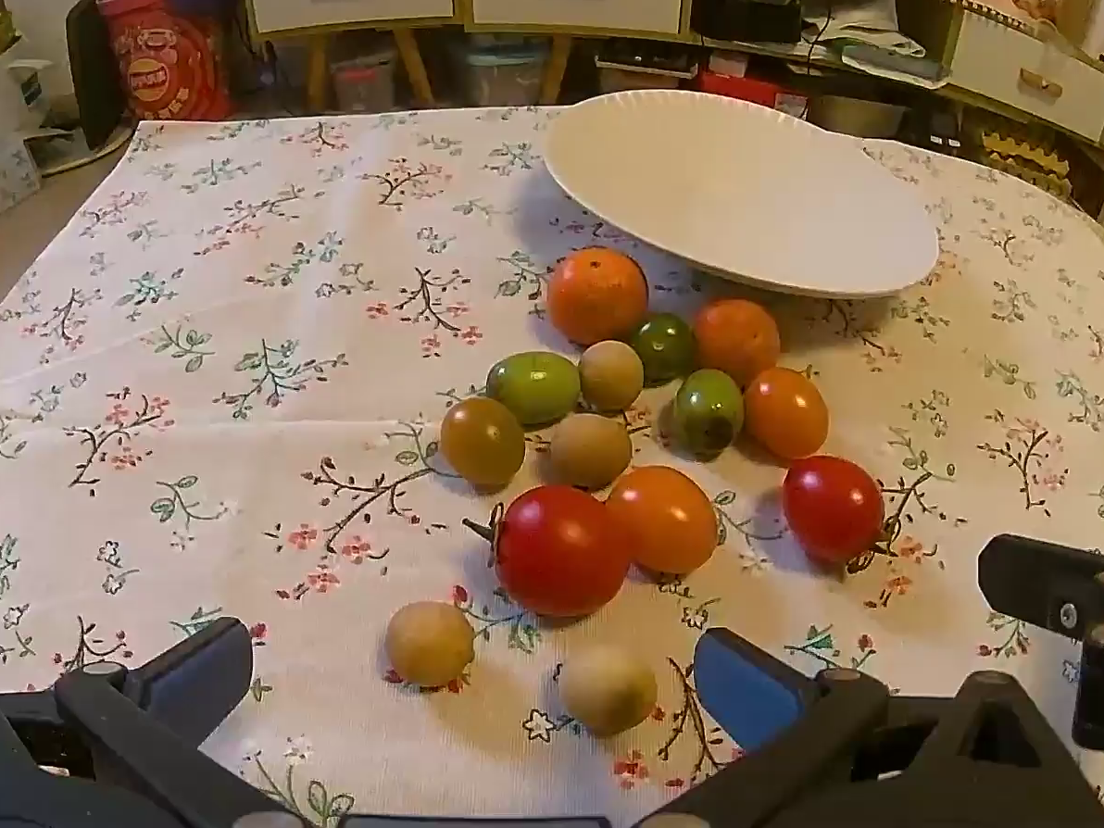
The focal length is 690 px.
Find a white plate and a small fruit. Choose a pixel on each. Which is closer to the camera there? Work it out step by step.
White plate: pixel (753, 194), depth ≈ 35.5 cm
Small fruit: pixel (598, 290), depth ≈ 26.7 cm
Compare the depths: 26.7 < 35.5
Closer: small fruit
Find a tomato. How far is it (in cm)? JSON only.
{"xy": [830, 499], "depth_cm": 20.2}
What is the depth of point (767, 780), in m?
0.066
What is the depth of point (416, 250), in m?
0.334
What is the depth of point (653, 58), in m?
1.066
